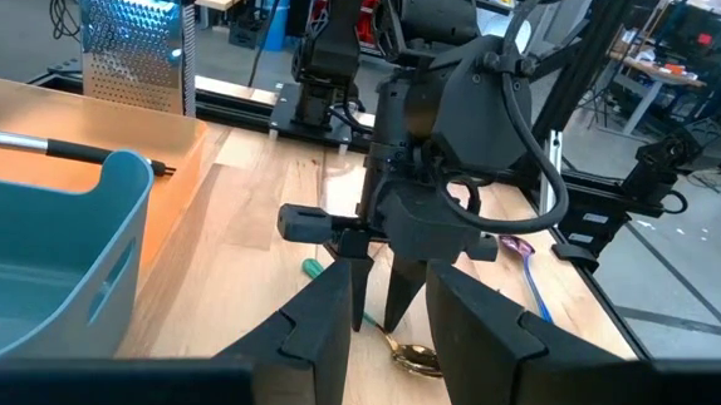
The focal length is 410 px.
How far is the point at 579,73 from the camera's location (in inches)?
23.11

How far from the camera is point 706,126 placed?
64.2 cm

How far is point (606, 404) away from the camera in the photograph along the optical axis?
4.1 cm

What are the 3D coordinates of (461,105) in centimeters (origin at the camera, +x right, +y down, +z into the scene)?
(5.8, -5.5, 23.5)

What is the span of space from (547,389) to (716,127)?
796mm

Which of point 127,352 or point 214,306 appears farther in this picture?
point 214,306

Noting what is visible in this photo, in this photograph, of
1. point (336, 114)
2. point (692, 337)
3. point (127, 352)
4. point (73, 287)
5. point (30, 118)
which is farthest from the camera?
point (692, 337)

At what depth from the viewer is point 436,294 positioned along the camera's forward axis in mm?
94

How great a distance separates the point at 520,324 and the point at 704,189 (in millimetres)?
4868

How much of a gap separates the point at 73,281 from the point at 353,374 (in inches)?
8.96

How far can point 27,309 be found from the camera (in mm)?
279

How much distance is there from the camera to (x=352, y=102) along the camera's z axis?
0.769 metres

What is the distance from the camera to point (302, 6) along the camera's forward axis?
12.290 ft

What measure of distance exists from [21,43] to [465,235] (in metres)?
3.482

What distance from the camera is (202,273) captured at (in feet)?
1.161

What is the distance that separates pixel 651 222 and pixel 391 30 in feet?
10.634

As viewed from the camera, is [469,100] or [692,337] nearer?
[469,100]

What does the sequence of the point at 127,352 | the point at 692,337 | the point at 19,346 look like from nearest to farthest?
the point at 19,346 < the point at 127,352 < the point at 692,337

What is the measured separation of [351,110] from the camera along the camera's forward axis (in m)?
0.760

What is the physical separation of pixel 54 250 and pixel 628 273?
253.2 cm

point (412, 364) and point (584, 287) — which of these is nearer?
point (412, 364)

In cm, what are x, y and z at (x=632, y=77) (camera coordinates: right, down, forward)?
(275.6, -127.3, 415.7)

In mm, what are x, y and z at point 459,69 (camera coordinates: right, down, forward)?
(56, -76, 235)
